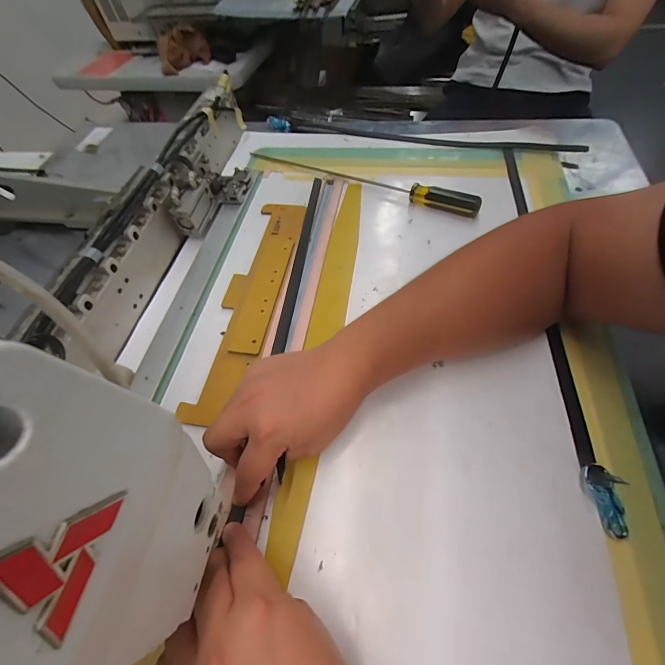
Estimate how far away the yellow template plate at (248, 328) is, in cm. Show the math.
Edges: (292, 204), (199, 427)
True size across the view ≈ 29.0 cm
Size in pixels = √((292 - 199)² + (427 - 204)²) = 242 px
Focal length ≈ 330 px
Distance from the camera = focal length × true size / size in pixels = 330 × 29.0 / 242 = 39.5 cm
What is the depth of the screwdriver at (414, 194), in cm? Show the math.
Edges: (254, 158), (480, 208)
True size across the view ≈ 34.6 cm
Size in pixels = √((480 - 254)² + (208 - 158)²) = 231 px
Distance from the camera = focal length × true size / size in pixels = 330 × 34.6 / 231 = 49.4 cm
